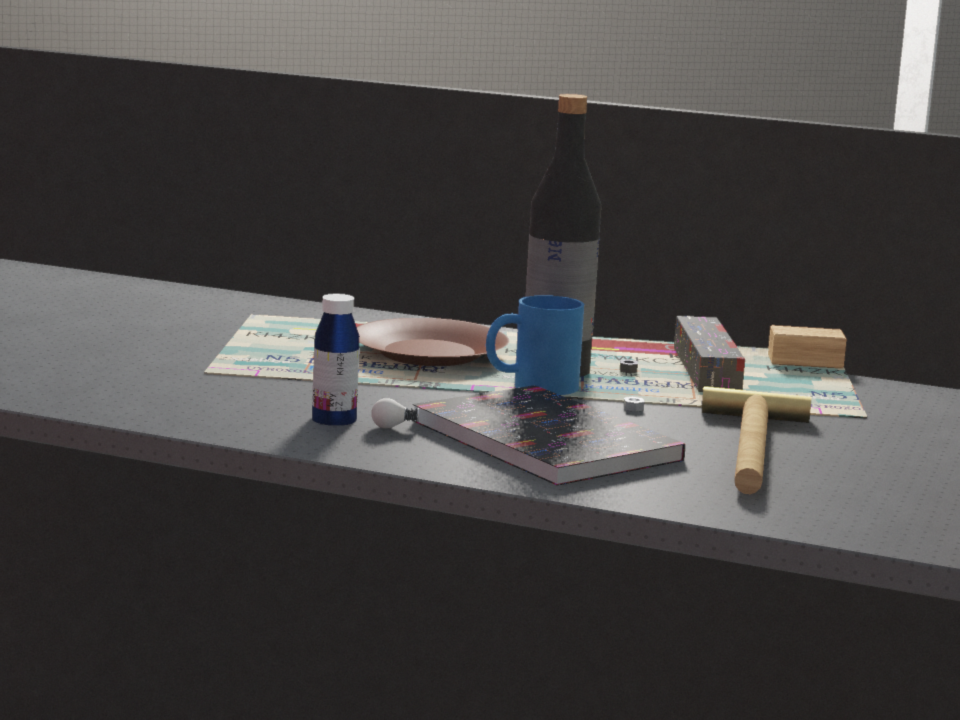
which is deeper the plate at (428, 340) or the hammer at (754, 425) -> The plate.
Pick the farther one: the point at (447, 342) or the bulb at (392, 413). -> The point at (447, 342).
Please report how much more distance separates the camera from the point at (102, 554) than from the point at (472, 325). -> 2.6 ft.
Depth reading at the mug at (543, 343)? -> 6.4 ft.
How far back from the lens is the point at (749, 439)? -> 5.8 ft.
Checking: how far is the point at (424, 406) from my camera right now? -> 6.1 ft.
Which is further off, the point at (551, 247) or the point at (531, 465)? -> The point at (551, 247).
